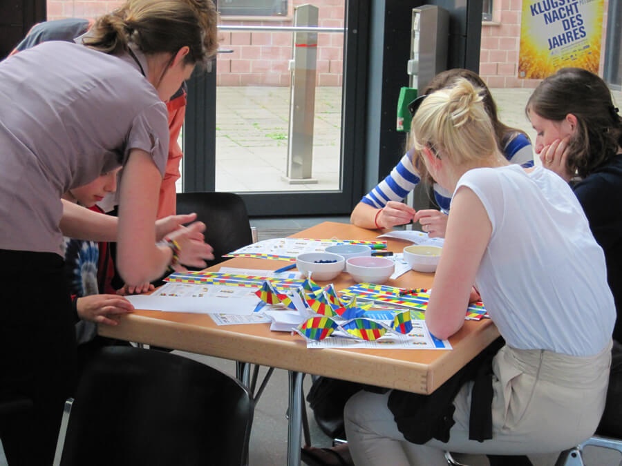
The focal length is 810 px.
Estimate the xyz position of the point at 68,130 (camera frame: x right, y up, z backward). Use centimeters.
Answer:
(-49, 21, -163)

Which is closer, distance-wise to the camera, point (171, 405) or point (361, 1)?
point (171, 405)

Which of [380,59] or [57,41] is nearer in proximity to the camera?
[57,41]

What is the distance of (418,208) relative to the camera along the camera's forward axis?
477 cm

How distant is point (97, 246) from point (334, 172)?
377 centimetres

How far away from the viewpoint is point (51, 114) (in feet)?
5.32

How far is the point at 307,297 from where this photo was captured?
5.81 feet

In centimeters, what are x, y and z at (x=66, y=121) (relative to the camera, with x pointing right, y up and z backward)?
(-50, 23, -163)

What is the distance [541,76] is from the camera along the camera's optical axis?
4496mm

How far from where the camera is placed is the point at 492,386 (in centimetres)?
177

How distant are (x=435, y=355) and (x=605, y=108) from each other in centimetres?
119

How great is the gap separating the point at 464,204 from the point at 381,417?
54 centimetres

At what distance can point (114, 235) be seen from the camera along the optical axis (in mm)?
2082

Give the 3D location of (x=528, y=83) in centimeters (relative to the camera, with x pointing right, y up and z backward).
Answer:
(124, 86, -461)

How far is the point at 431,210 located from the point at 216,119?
3.31 meters

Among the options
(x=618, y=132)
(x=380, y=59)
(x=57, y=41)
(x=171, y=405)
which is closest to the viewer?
(x=171, y=405)

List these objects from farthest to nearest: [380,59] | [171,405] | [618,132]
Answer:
[380,59], [618,132], [171,405]

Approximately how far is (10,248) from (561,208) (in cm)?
117

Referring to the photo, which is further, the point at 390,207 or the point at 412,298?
the point at 390,207

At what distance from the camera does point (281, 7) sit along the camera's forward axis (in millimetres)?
5617

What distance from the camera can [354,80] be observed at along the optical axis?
580cm

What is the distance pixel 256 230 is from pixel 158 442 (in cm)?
165

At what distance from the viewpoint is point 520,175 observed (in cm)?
174
